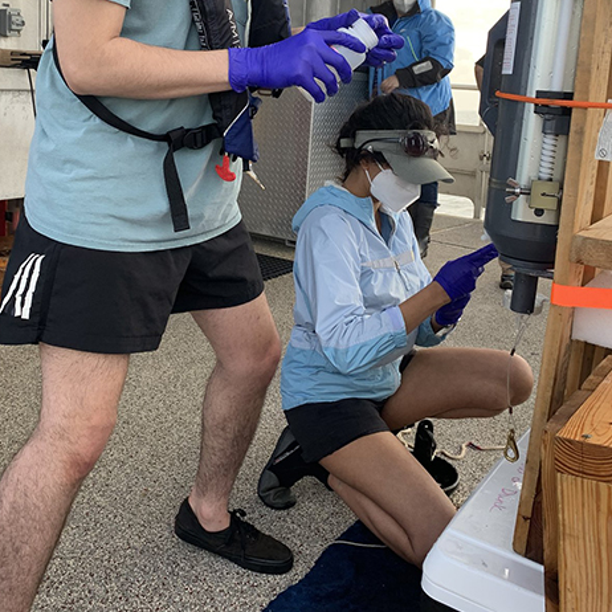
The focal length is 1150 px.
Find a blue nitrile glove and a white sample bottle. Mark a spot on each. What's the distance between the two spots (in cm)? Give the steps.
Blue nitrile glove: at (297, 60), depth ≈ 156.6 cm
White sample bottle: at (349, 53), depth ≈ 165.0 cm
Offset in the image plane ≈ 7.8 cm
Depth offset = 165.0 − 156.6 = 8.4 cm
Distance = √(offset in the image plane² + depth offset²) = √(7.8² + 8.4²) = 11.5 cm
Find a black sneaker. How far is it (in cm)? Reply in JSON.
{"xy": [235, 542], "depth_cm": 204.6}
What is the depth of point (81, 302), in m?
1.589
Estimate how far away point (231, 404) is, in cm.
195.9
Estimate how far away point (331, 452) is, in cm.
196.4
